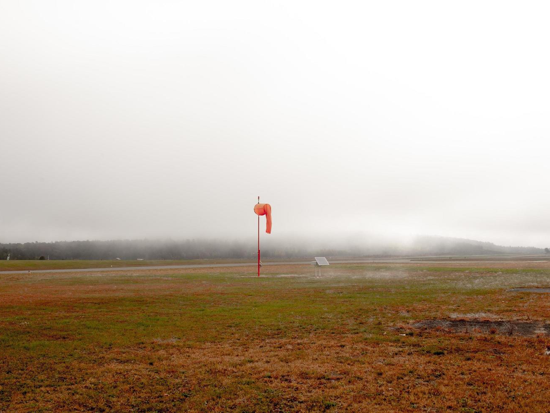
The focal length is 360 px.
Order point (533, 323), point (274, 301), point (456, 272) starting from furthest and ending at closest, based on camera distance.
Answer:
point (456, 272) > point (274, 301) > point (533, 323)

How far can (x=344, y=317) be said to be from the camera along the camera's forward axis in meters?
15.7

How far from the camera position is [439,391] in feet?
24.3

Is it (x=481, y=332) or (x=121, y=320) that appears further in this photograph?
(x=121, y=320)

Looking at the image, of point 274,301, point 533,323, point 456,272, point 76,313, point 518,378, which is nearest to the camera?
point 518,378

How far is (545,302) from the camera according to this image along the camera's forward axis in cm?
1862

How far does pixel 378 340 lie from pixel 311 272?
37269mm

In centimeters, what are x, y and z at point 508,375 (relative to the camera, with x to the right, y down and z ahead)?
(526, 382, 822)

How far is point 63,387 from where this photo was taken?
792 centimetres

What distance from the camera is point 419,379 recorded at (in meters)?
8.07

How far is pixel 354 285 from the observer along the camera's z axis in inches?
1143

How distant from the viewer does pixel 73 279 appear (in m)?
39.6

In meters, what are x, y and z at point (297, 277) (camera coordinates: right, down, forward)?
(2.42, 7.83, 39.37)

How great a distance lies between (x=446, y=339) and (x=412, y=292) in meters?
13.4

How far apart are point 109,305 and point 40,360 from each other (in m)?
10.5

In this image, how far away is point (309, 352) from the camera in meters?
10.4

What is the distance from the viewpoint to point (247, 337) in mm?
12374

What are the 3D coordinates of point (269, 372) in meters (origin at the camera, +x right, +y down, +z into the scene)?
(-0.15, 4.04, 8.68)

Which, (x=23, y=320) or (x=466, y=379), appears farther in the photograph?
(x=23, y=320)

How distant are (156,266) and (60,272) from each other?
2121 centimetres

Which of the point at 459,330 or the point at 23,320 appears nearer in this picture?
the point at 459,330

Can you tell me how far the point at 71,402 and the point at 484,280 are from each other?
3525cm

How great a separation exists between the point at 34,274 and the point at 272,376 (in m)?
52.1
